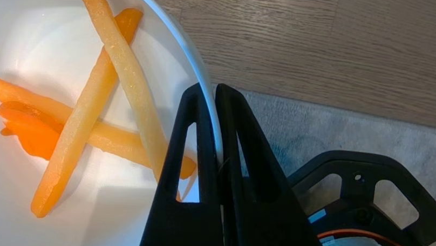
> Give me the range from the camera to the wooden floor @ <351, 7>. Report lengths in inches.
Approximately 27.1 inches.
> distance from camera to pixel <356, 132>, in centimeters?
74.2 centimeters.
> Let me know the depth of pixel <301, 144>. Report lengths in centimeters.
It's roughly 75.2 centimeters from the lens.
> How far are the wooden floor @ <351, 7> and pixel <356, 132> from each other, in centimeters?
About 25.1 centimeters.
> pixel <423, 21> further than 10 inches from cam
yes
